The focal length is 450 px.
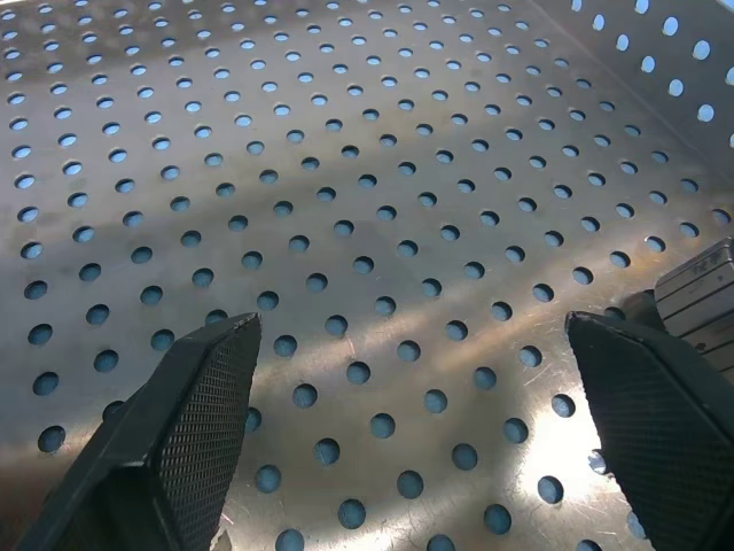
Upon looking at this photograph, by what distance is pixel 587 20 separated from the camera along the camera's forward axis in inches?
8.15

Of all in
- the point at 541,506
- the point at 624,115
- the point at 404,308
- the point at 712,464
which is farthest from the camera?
the point at 624,115

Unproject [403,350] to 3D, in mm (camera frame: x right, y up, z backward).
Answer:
(13, -22, -130)

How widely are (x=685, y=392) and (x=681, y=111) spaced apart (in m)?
0.165

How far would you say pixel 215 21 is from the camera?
0.693 ft

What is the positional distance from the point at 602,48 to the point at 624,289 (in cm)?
12.8

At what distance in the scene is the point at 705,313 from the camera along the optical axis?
123 millimetres

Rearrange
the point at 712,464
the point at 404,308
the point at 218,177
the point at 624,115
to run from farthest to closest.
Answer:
the point at 624,115
the point at 218,177
the point at 404,308
the point at 712,464

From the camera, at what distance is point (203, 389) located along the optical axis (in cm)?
7.0

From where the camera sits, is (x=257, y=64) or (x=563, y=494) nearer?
(x=563, y=494)

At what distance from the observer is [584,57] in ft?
0.689

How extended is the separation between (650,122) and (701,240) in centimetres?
6.2

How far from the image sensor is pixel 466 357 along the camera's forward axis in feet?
0.421

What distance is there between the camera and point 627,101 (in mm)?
195

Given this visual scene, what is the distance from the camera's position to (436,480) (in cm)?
11.1

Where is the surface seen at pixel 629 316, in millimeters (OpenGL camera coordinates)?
(84, -13, -139)

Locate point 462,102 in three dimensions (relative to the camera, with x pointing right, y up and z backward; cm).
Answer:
(4.3, 7.1, -18.7)

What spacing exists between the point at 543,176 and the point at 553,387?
82 millimetres

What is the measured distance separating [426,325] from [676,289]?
0.077m

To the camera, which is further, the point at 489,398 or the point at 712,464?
the point at 489,398

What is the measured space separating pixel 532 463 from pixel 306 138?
132 mm

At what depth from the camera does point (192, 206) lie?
153 millimetres

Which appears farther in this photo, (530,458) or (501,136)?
(501,136)
